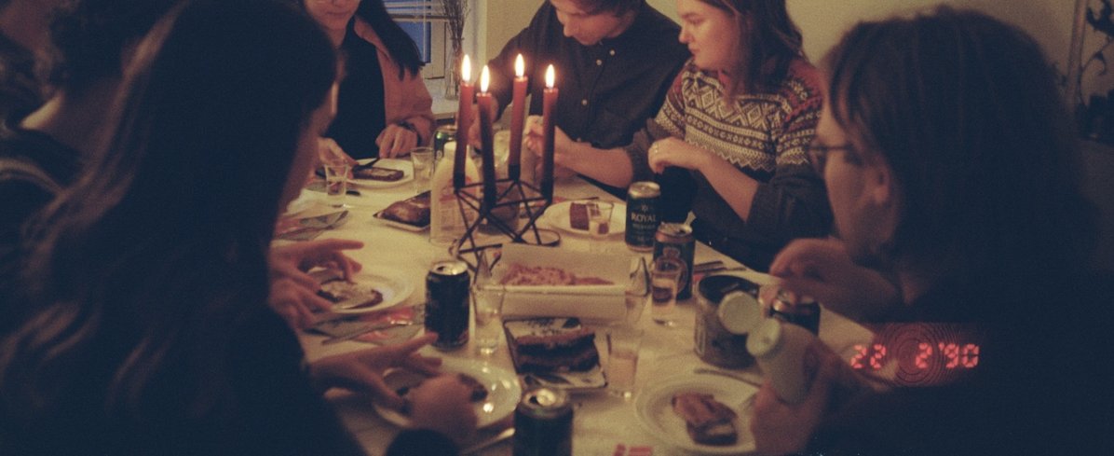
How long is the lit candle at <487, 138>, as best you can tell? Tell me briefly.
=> Roughly 0.8ft.
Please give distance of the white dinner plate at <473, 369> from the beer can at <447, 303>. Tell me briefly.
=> Close to 0.4ft.
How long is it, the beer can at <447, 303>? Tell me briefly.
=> 0.4ft.
